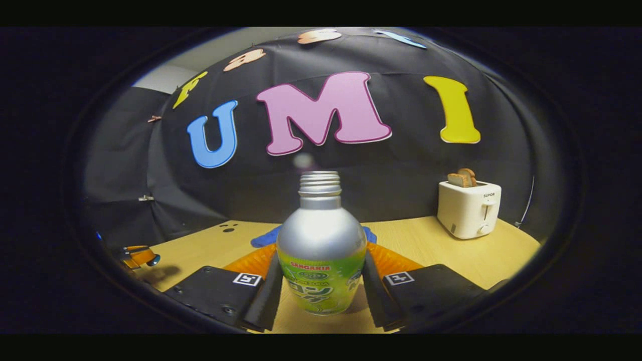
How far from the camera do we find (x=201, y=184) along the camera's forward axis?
0.519 metres

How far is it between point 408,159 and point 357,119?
18.6 centimetres

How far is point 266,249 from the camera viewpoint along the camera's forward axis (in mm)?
122

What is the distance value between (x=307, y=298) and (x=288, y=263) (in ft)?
0.157

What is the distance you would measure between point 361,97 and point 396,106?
0.320 ft

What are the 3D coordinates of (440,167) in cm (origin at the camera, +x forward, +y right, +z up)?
(36.8, 34.4, 5.7)

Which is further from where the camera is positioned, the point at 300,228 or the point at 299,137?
the point at 299,137

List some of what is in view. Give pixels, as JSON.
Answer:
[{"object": "upright water bottle", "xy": [321, 250]}]

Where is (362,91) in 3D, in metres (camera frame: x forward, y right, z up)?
(0.354, 0.111, 0.289)

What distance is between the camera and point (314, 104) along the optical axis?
392 mm

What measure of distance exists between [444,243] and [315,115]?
1.662ft

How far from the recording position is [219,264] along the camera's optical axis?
33.4 centimetres

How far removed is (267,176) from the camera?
1.626 feet

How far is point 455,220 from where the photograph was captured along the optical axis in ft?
0.897

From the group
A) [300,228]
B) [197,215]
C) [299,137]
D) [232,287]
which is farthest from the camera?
[197,215]

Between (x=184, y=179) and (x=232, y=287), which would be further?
(x=184, y=179)

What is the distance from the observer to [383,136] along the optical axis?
1.251ft

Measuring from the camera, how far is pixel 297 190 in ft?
1.637
